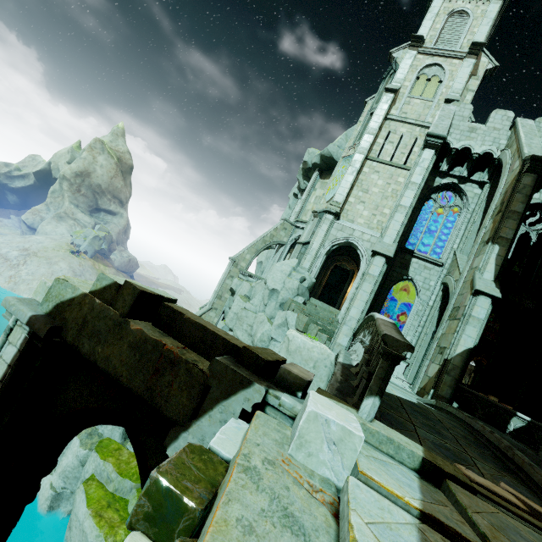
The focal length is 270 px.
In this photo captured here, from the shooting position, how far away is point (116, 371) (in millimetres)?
3580

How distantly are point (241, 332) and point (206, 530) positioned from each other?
17854 millimetres

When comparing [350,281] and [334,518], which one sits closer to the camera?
[334,518]

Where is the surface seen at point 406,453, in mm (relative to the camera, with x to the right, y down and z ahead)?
(1394, 1884, 2797)

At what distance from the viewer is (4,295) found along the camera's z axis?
3409 centimetres

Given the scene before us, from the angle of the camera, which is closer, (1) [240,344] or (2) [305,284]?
(1) [240,344]

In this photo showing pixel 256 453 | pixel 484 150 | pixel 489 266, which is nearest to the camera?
pixel 256 453

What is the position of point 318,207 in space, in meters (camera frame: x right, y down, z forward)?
(3.69, -4.87, 20.91)

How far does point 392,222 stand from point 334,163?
1573 centimetres

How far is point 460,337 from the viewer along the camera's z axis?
1083 cm

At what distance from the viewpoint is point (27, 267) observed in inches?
1483

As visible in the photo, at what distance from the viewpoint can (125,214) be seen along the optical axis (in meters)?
58.8

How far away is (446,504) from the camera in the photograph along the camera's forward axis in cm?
224

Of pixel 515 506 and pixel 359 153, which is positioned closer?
pixel 515 506

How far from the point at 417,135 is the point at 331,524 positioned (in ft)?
76.1

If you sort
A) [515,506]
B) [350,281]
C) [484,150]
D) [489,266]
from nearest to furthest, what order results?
[515,506] → [489,266] → [484,150] → [350,281]

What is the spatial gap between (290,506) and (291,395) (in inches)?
59.5

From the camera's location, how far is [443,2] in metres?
22.0

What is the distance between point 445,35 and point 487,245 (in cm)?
2012

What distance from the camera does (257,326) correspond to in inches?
704

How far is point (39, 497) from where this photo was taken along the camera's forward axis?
1348cm

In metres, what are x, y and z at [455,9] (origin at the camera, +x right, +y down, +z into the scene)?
(14.61, -20.73, 21.50)

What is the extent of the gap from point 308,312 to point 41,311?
542 inches
